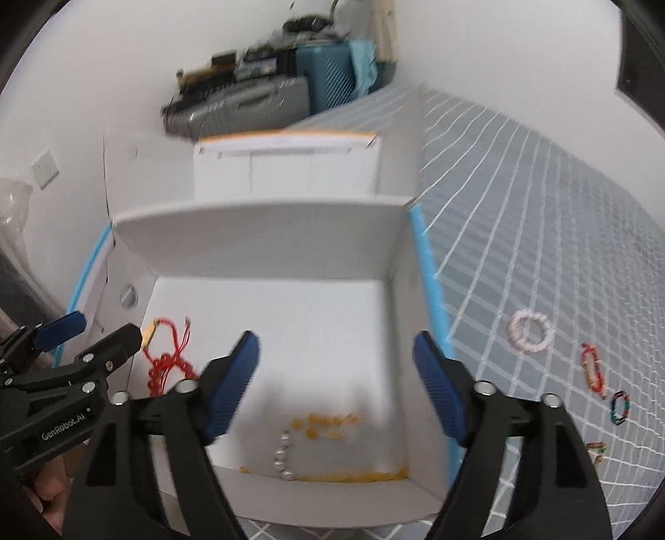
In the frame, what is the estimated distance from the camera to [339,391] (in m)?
0.225

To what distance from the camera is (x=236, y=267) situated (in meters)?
0.280

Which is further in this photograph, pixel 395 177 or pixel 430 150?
pixel 430 150

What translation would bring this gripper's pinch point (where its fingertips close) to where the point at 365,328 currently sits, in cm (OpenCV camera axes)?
(2.7, 2.4, 13.6)

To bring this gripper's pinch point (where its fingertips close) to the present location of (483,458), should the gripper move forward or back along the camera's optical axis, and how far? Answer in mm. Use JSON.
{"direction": "back", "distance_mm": 87}

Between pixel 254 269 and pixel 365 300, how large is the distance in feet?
0.433

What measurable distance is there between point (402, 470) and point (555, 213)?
24.91 inches

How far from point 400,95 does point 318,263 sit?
0.906 metres

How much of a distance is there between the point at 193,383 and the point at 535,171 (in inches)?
34.63

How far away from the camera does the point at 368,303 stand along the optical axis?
0.283 metres

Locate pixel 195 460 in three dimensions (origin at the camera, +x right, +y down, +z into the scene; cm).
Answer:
(-3.4, 4.5, 4.1)

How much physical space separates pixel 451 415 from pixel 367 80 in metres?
1.082

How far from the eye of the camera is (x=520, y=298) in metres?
0.294

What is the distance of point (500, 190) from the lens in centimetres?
48.5

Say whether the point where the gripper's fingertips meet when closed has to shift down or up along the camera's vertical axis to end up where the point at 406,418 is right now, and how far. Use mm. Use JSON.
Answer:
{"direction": "down", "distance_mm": 96}

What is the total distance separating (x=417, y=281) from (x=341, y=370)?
0.390 feet

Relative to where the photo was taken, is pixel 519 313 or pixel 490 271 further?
pixel 490 271

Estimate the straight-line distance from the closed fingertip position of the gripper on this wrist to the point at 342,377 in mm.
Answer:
125

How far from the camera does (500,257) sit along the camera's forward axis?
0.345m

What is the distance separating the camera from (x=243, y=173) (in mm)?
404

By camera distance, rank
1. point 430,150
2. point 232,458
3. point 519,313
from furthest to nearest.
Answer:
point 430,150
point 519,313
point 232,458

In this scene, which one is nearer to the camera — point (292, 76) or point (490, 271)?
point (490, 271)

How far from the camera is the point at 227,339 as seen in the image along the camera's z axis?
0.255 m

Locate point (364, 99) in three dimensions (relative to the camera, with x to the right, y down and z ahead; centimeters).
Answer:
(9.6, -64.2, 79.8)

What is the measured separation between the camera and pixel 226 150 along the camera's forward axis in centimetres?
39.1

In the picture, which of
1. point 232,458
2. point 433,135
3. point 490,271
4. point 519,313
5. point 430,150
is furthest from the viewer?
point 433,135

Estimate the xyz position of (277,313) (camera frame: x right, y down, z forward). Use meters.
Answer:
(-0.068, 0.047, 0.276)
